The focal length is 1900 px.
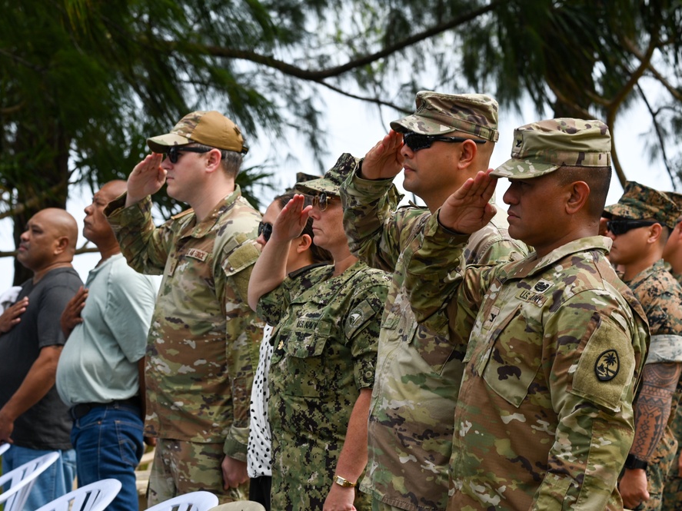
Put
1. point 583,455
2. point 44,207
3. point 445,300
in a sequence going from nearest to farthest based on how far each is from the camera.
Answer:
point 583,455, point 445,300, point 44,207

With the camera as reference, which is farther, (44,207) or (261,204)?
(44,207)

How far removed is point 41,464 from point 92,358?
1.19 metres

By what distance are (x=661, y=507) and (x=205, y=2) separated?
366 centimetres

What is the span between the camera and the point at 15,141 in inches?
457

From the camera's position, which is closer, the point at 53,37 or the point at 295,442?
the point at 295,442

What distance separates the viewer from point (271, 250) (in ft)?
18.8

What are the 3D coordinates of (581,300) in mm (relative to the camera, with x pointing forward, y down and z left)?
(3557, 85, -451)

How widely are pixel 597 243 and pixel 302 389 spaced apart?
169 cm

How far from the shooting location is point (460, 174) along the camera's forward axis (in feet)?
15.1

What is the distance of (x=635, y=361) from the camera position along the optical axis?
3.63m

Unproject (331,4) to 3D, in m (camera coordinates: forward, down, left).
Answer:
(13.33, -1.76, 0.06)

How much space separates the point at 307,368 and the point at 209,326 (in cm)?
116

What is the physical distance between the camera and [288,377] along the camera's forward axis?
5410 mm

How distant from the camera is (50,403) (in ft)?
27.2

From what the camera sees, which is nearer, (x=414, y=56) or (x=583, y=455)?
(x=583, y=455)

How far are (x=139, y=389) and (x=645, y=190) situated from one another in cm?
209

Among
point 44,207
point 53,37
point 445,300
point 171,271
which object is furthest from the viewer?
point 44,207

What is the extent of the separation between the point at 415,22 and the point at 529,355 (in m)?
8.85

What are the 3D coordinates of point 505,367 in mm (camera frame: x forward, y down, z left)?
(3703, 219, -321)

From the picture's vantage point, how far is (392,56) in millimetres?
12484

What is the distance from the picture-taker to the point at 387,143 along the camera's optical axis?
15.8 feet

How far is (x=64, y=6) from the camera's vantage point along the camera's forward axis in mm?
7922
